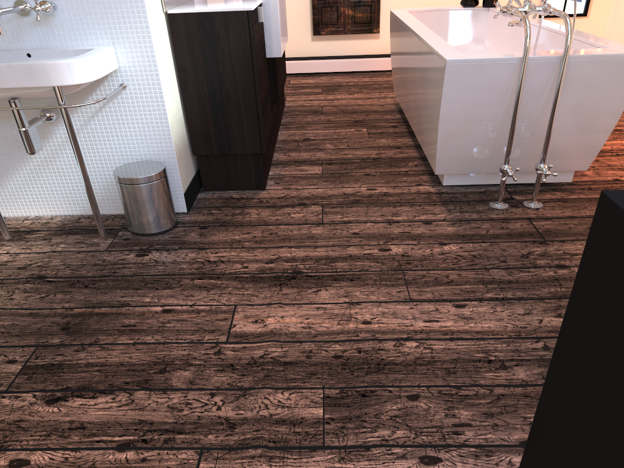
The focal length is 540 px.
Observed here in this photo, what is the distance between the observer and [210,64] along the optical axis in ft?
8.00

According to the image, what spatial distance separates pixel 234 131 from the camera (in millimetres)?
2602

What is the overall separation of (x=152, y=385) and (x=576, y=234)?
5.79 feet

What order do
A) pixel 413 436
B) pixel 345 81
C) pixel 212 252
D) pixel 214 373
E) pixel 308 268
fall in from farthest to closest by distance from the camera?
1. pixel 345 81
2. pixel 212 252
3. pixel 308 268
4. pixel 214 373
5. pixel 413 436

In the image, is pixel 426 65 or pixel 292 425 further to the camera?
pixel 426 65

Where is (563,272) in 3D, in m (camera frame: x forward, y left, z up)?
(1.99, -0.93, -0.06)

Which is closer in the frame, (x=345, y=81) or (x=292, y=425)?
(x=292, y=425)

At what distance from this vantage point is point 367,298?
189cm

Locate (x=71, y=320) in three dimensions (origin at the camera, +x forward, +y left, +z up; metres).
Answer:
(1.84, 0.82, -0.22)

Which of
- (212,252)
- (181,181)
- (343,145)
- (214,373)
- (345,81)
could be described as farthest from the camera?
(345,81)

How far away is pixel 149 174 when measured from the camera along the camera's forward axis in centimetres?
223

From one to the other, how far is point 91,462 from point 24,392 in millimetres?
371

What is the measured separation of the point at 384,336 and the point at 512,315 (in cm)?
44

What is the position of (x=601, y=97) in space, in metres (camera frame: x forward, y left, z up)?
(2.29, -1.23, 0.67)

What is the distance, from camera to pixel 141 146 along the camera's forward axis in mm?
2392

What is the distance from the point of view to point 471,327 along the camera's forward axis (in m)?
1.73

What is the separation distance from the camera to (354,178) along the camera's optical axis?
9.45 ft

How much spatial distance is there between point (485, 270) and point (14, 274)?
182cm

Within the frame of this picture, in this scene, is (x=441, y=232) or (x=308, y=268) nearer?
(x=308, y=268)

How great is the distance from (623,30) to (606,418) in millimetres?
5442

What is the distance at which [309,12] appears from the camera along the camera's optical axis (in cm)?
527

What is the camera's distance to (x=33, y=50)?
2127mm

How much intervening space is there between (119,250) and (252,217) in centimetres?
60
